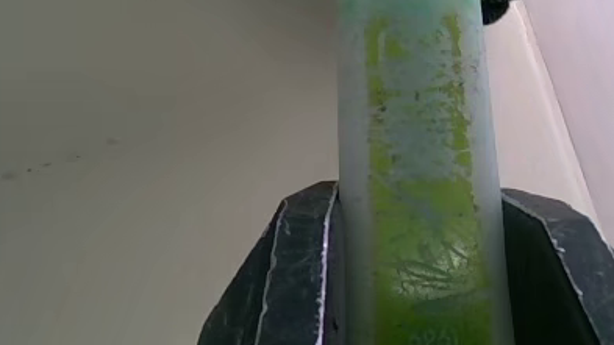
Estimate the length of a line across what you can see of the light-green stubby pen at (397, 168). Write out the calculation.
Actual size: about 2.2 cm
Opposite edges: (339, 170), (495, 166)
Size in pixels = sqrt((495 - 339)^2 + (170 - 166)^2) = 156 px
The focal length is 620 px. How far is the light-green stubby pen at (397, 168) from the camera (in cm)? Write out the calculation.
Depth = focal length * actual size / size in pixels = 620 * 2.2 / 156 = 8.7 cm
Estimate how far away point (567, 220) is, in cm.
7.6
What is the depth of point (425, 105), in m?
0.089
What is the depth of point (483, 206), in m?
0.085
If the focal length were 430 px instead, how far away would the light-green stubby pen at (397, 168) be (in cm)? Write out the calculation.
Depth = focal length * actual size / size in pixels = 430 * 2.2 / 156 = 6.1 cm
